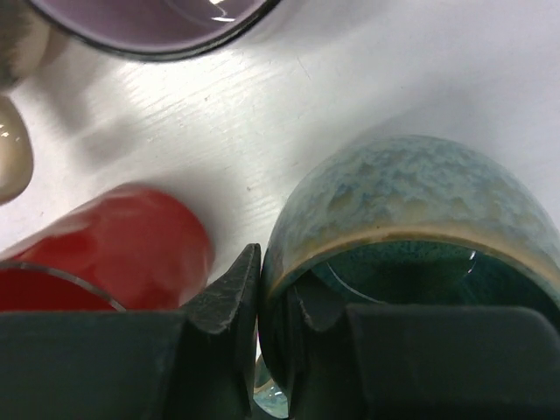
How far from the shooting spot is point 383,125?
165mm

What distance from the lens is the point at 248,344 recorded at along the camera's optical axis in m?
0.091

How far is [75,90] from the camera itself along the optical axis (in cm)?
17.3

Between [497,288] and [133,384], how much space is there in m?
0.147

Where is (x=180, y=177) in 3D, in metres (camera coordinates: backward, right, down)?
(-0.188, -0.053, -0.017)

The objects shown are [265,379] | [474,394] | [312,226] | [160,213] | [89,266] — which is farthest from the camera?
[160,213]

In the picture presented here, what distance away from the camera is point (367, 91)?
0.523 feet

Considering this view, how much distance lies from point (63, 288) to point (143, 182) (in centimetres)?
6.8

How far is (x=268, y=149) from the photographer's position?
176mm

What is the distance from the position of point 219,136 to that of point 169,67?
0.129 feet

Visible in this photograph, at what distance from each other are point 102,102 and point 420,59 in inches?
6.10

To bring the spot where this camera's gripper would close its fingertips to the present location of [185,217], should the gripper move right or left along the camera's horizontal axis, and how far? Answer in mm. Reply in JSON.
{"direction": "left", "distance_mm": 47}

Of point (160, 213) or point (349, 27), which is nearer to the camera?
point (349, 27)

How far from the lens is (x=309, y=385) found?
6.0 cm

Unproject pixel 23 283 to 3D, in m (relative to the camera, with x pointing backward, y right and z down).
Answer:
(-0.156, -0.117, 0.034)

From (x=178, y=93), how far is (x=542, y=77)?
0.165 meters

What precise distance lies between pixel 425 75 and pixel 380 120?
1.06 inches

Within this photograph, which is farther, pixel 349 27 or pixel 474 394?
pixel 349 27

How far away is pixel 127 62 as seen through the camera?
0.541 feet

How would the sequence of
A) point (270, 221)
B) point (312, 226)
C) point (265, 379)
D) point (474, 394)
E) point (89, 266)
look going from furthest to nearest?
point (270, 221), point (265, 379), point (89, 266), point (312, 226), point (474, 394)

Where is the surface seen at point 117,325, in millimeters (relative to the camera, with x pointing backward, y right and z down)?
(-33, -15, 11)

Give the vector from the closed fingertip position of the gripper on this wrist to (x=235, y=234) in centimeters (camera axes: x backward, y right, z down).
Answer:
(-5.1, -2.2, -0.4)

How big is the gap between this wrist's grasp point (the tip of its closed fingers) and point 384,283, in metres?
0.059

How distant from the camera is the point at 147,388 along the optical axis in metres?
0.030

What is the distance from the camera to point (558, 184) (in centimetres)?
16.8

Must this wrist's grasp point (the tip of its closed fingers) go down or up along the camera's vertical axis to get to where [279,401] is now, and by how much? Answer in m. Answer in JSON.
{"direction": "down", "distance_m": 0.063}

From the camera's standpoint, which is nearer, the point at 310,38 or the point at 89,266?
the point at 89,266
